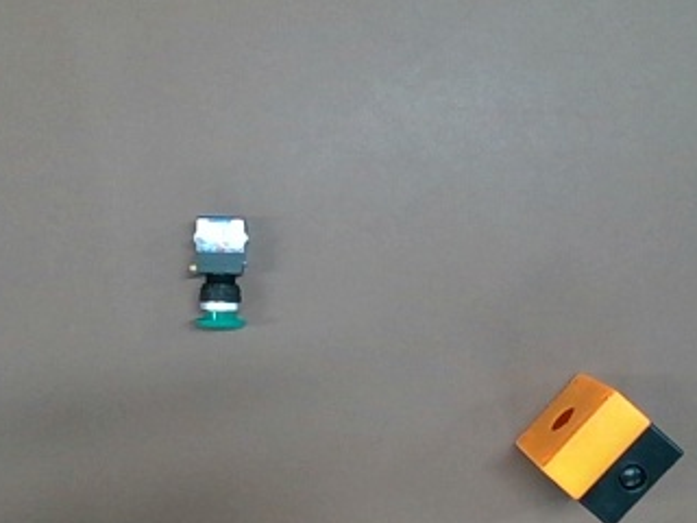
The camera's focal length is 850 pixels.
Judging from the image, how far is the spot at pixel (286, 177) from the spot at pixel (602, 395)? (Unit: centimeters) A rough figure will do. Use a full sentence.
The straight-line distance between the spot at pixel (286, 177) and the spot at pixel (602, 395) is 26 cm.

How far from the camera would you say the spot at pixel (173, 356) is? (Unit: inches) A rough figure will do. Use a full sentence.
The spot at pixel (173, 356) appears at a camera distance of 24 in.

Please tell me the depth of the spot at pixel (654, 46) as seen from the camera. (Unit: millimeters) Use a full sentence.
The range from the camera to the spot at pixel (654, 46) is 620 mm.

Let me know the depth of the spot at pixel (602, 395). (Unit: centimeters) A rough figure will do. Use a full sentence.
In camera coordinates, the spot at pixel (602, 395) has a depth of 57 cm.

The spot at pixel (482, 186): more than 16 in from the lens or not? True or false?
True

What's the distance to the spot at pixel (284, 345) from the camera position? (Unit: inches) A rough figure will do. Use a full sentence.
The spot at pixel (284, 345) is at a depth of 24 in.

